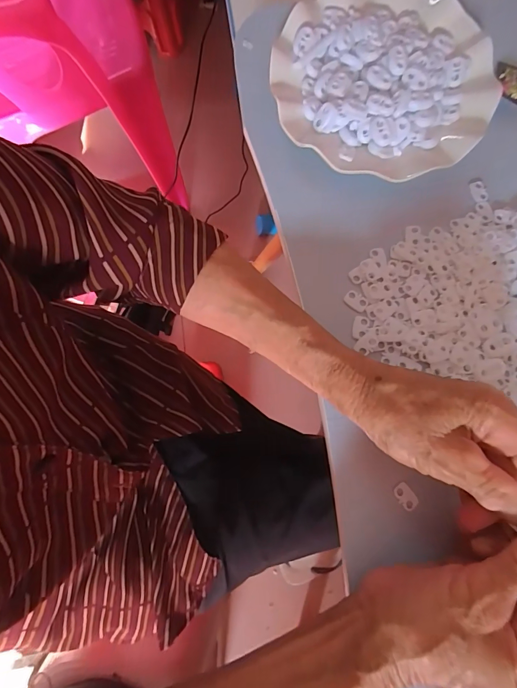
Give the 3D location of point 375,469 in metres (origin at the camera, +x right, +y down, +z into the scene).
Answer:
(0.086, 0.091, 0.275)

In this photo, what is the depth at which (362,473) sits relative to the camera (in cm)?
27.7

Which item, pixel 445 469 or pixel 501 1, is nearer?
pixel 445 469

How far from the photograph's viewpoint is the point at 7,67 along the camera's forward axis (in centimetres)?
60.1

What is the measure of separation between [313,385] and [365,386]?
0.039m

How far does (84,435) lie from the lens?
11.94 inches

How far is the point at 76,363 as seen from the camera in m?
0.301

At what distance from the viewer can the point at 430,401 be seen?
8.06 inches

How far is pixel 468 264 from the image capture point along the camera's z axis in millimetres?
284

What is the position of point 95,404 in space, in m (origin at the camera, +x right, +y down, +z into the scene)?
(-0.137, 0.050, 0.317)

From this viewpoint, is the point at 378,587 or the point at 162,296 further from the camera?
the point at 162,296

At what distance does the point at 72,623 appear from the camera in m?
0.358

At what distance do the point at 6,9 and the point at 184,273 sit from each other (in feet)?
1.634

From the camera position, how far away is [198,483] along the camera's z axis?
15.21 inches

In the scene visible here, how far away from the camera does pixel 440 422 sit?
7.81 inches

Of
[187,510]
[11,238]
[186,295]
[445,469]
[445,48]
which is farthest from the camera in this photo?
[187,510]

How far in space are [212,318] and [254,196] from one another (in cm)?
77.9

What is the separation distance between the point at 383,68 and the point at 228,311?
0.228 metres

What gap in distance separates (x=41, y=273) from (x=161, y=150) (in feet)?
2.146

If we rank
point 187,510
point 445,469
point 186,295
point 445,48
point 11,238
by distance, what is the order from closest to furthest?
point 445,469, point 11,238, point 186,295, point 445,48, point 187,510

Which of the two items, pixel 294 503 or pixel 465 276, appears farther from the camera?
pixel 294 503

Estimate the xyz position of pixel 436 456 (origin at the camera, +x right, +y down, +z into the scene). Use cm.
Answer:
(9.3, 5.9, 19.7)

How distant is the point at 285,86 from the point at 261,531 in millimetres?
419
